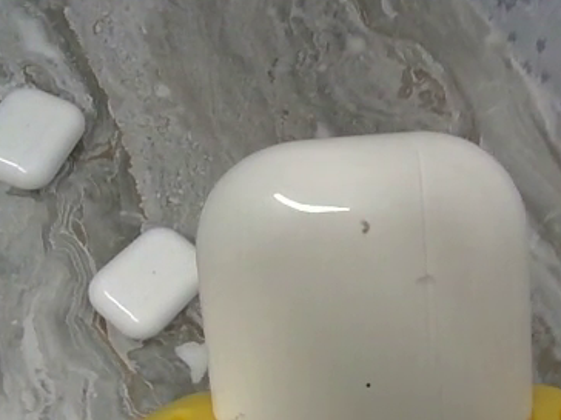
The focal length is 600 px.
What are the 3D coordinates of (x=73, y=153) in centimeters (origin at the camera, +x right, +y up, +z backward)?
(-11.9, 3.4, -37.1)

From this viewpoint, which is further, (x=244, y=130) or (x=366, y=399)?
(x=244, y=130)

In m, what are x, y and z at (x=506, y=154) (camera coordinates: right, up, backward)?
(0.190, 0.047, -0.485)

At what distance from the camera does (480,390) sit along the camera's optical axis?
74mm

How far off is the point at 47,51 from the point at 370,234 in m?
0.375

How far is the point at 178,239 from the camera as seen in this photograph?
13.54 inches

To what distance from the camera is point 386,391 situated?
2.94 inches

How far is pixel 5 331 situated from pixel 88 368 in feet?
0.141

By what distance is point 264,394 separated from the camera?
7.8 cm

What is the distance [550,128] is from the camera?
0.522m

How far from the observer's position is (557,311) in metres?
0.421

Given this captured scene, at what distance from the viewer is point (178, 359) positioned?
1.083 ft

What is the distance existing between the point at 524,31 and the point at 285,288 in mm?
574

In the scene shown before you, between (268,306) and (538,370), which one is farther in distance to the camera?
(538,370)

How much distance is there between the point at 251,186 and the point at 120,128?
32.6 cm

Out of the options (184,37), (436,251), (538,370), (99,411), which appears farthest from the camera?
(184,37)

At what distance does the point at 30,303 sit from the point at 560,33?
49.1 cm

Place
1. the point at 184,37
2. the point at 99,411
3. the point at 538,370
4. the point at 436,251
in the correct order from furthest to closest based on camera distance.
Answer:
1. the point at 184,37
2. the point at 538,370
3. the point at 99,411
4. the point at 436,251

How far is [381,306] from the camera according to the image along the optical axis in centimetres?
7.4

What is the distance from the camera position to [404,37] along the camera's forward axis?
517mm

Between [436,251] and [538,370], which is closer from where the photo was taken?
[436,251]

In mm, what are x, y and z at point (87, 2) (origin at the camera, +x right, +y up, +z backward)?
(-130, 142, -427)

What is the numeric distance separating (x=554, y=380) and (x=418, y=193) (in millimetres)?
380
